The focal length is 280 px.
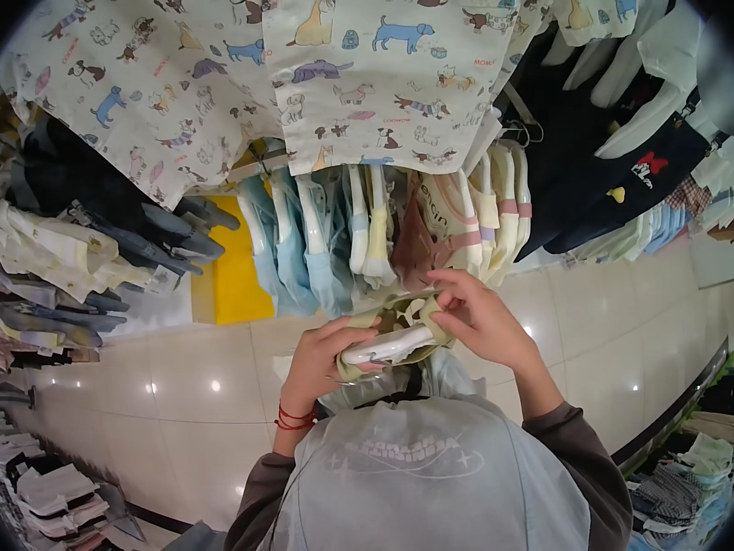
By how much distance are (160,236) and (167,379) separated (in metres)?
1.243

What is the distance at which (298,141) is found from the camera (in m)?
0.207

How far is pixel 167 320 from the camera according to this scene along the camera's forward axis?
1075 mm

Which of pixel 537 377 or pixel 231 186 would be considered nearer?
pixel 537 377

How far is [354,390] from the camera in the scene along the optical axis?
0.418 metres

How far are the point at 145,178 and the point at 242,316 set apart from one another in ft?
4.123

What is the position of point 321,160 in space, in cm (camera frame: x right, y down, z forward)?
(-4.1, -10.3, 23.7)

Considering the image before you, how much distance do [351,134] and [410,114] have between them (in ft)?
0.172

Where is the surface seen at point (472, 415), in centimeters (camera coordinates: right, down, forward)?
(10.4, 13.5, 23.6)

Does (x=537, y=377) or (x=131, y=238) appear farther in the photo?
(x=131, y=238)

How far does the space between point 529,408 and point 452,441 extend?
0.143 metres

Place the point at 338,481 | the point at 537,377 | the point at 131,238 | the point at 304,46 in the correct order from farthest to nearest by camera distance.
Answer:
the point at 131,238 > the point at 537,377 > the point at 338,481 > the point at 304,46

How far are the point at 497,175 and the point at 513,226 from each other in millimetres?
112

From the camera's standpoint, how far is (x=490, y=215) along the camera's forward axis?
48.8cm

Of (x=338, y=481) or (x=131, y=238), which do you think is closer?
(x=338, y=481)

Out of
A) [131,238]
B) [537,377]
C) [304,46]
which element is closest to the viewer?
[304,46]

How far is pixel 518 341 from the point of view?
0.844 ft

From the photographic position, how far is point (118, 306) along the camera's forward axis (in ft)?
2.509

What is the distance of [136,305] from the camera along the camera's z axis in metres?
1.012

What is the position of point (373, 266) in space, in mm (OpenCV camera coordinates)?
(11, -15, 481)

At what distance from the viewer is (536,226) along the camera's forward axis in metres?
0.519

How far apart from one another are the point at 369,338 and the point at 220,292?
1.206 m

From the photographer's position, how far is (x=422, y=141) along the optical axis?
21.8 cm
